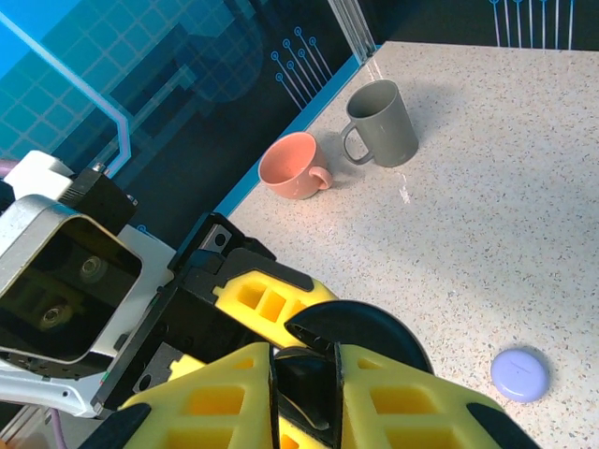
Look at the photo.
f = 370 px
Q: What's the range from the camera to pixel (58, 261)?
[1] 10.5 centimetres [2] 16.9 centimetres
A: [1]
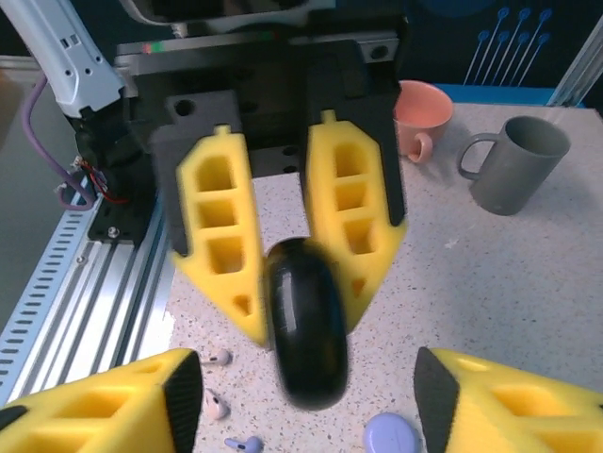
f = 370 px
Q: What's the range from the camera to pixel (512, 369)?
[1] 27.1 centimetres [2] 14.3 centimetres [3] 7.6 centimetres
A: [3]
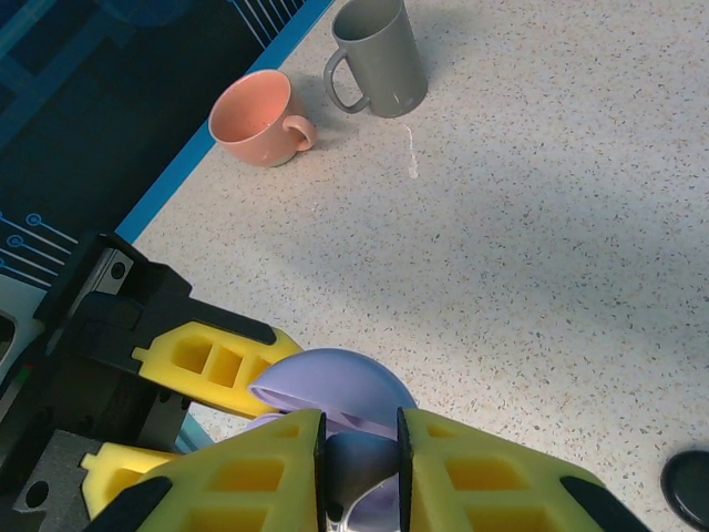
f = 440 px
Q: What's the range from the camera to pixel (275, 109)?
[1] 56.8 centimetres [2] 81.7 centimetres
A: [1]
